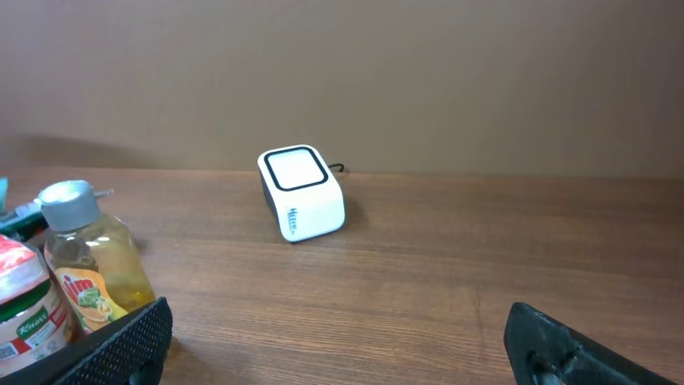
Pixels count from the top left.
Relative to the end effector, the boxy white scanner near x=302, y=191 falls on the left.
The TCP must translate sideways to align with the bottle near x=91, y=250, by 17.5 centimetres to the left.
Along the camera's viewing axis, the bottle near x=91, y=250 is 24.2 centimetres out.
The boxy white scanner near x=302, y=191 appears at a camera distance of 44.1 centimetres.
